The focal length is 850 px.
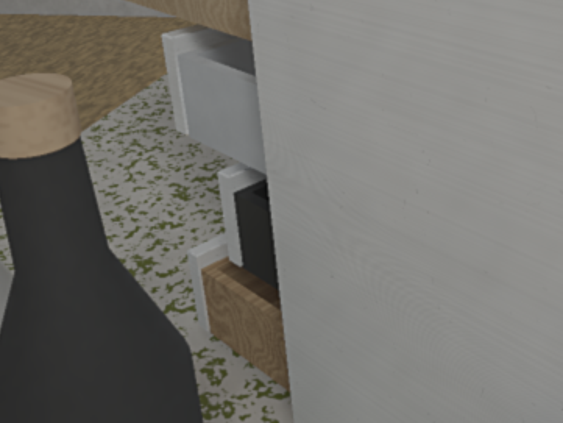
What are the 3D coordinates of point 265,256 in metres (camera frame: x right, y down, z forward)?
(-0.009, 0.028, 0.533)

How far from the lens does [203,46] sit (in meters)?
0.538

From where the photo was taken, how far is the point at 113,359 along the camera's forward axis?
11.81 inches

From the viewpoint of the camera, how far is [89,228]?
0.293m

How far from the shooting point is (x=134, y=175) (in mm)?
916

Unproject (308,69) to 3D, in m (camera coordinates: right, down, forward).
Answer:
(0.012, -0.066, 0.395)

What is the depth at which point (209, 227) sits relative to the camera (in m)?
0.804

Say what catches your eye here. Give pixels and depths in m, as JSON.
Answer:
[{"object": "bottle", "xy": [81, 344], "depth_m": 0.296}]

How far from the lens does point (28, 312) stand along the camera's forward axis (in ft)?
0.972

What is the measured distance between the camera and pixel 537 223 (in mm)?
316

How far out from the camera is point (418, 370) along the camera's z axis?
41.4cm
